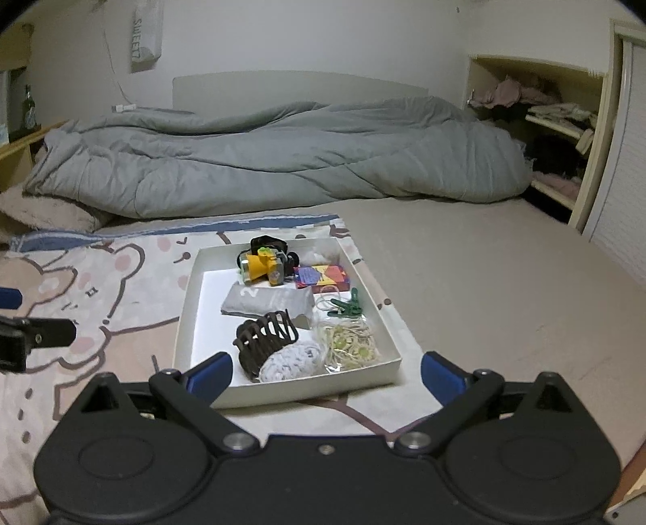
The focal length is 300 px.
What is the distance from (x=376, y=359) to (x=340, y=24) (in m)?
1.344

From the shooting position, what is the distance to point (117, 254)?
0.540 metres

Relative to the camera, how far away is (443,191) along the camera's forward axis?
0.909m

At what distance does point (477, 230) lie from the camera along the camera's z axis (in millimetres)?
778

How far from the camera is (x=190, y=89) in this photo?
98.8 cm

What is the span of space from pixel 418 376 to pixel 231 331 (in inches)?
10.71

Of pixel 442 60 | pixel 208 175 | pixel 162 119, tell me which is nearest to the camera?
pixel 208 175

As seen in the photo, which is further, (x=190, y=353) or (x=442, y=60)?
(x=442, y=60)

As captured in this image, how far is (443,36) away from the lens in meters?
1.035

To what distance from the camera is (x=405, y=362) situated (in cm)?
37.8

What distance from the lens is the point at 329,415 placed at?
0.323 metres

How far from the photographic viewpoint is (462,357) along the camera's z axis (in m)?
0.417

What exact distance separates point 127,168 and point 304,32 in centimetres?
91.1

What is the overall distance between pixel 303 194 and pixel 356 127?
408mm

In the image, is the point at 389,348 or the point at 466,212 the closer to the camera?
the point at 389,348

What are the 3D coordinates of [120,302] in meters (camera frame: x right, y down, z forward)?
(-0.384, 0.043, 0.453)

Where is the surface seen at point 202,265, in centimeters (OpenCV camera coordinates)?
(-24.1, -2.6, 53.6)

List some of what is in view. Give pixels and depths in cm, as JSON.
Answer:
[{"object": "colourful small box", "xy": [323, 277], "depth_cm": 52.3}, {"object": "yellow headlamp", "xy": [263, 267], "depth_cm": 51.7}, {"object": "shallow white box", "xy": [315, 390], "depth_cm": 33.0}, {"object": "rumpled grey duvet", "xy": [283, 154], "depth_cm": 80.7}, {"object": "grey folded cloth", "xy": [269, 301], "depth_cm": 45.9}]
